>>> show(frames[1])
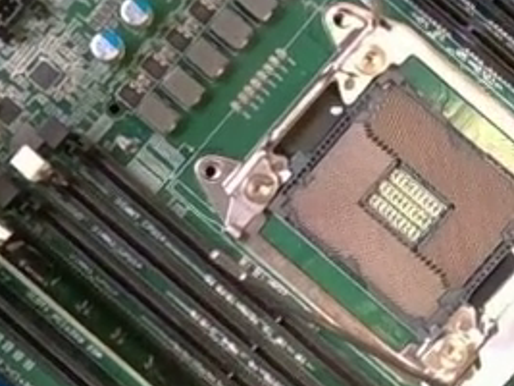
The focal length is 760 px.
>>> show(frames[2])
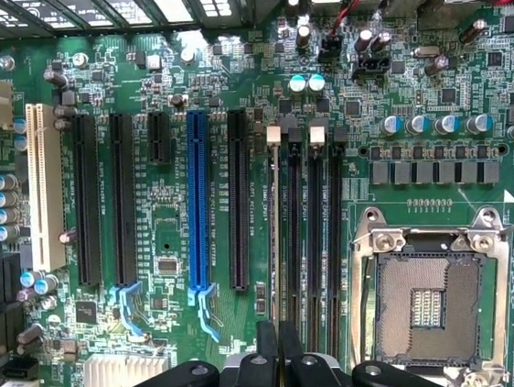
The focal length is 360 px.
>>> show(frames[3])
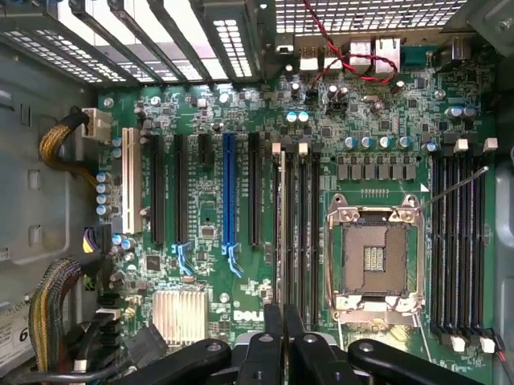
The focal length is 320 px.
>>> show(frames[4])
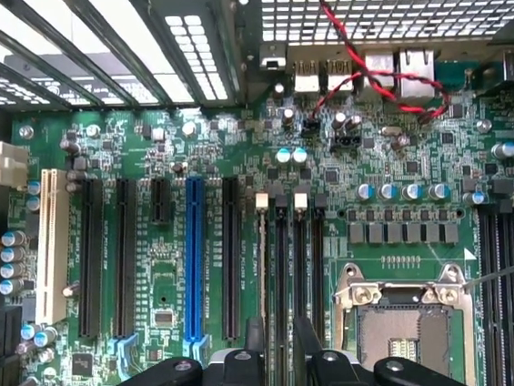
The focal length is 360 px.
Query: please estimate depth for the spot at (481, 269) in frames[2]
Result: 0.179 m
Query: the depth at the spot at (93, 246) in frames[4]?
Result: 0.205 m
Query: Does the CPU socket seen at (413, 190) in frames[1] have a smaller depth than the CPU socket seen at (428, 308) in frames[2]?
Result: Nope
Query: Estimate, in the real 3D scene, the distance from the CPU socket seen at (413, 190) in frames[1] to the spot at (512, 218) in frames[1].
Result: 0.028 m
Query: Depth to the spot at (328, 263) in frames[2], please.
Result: 0.185 m
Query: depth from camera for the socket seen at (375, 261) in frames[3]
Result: 0.251 m
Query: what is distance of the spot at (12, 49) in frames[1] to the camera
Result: 0.208 m
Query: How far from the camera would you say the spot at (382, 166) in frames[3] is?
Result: 0.245 m
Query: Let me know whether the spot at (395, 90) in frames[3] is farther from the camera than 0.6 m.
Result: Nope
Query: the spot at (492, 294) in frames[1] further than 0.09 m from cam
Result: Yep
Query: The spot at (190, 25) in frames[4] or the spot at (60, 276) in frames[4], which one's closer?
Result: The spot at (190, 25) in frames[4]
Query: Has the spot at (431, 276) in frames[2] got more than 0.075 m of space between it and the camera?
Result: Yep
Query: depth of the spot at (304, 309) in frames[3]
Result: 0.255 m
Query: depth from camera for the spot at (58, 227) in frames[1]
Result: 0.207 m
